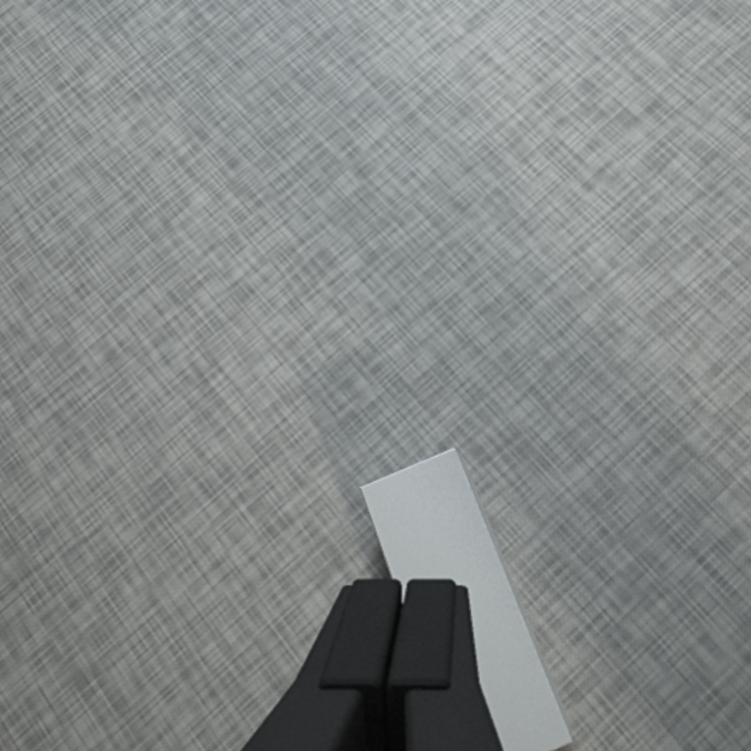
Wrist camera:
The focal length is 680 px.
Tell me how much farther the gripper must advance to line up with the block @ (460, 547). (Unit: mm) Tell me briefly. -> 92 mm in the pointing direction.
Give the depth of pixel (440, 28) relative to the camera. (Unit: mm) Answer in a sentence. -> Pixel (440, 28) sits about 292 mm away.
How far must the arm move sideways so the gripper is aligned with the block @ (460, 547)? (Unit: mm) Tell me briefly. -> For the block @ (460, 547): 7 mm to the right.
